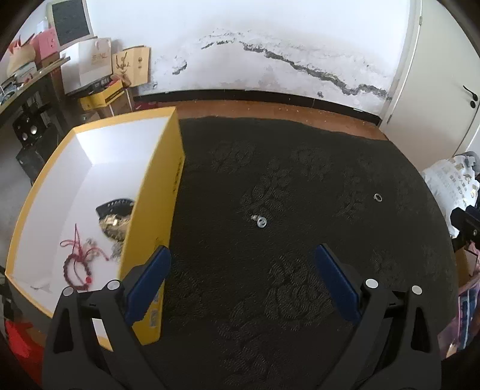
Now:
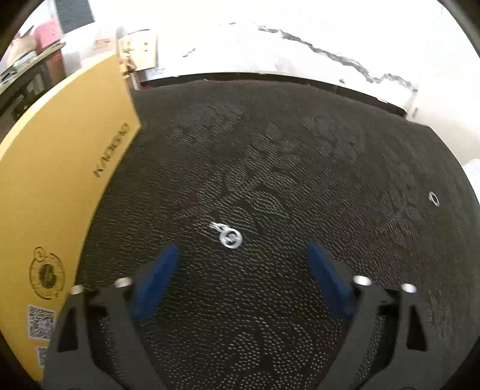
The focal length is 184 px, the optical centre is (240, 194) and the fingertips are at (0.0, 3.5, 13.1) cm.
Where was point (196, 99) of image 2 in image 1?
[216, 135]
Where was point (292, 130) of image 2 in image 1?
[284, 162]
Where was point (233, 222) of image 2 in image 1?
[261, 215]
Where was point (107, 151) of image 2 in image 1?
[176, 177]
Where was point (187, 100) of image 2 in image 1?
[208, 136]
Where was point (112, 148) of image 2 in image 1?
[177, 175]
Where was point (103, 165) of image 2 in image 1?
[175, 186]
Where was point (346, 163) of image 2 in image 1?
[317, 181]
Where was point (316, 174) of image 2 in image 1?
[299, 188]
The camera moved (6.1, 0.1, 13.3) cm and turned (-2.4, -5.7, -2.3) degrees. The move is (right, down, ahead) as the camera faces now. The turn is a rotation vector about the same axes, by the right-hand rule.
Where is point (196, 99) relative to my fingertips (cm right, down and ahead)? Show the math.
Same point in image 1: (216, 135)
Lens distortion: too large to triangulate
Depth ≈ 24.1 cm
Right of the camera ≈ -6.5 cm
Down from the camera ≈ -14.0 cm
From the fingertips = (right, down, depth) - fingertips = (-6.5, -14.0, 24.1) - (0.0, 3.5, 13.1) = (-6.5, -17.5, 11.0) cm
Would the fingertips close on that exact spot? no
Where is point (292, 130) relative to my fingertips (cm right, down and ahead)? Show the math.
Same point in image 1: (284, 162)
Lens distortion: too large to triangulate
Depth ≈ 19.1 cm
Right of the camera ≈ 5.8 cm
Down from the camera ≈ -7.0 cm
From the fingertips = (right, down, depth) - fingertips = (5.8, -7.0, 19.1) - (0.0, 3.5, 13.1) = (5.8, -10.5, 6.0) cm
Would the fingertips close on that exact spot? no
